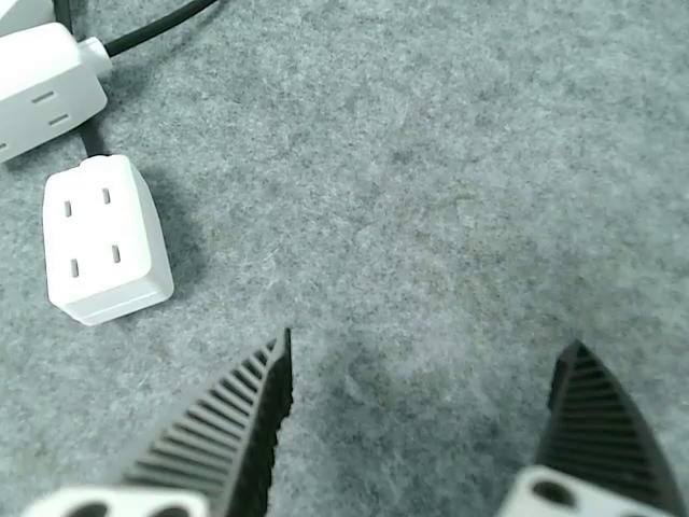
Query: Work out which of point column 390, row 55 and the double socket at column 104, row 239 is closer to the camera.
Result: the double socket at column 104, row 239
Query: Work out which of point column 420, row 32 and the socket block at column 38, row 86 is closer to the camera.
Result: the socket block at column 38, row 86
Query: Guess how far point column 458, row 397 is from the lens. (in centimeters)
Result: approximately 15.1 centimeters
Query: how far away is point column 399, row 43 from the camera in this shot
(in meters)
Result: approximately 0.177 meters
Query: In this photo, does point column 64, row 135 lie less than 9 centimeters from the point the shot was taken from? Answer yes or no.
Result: no
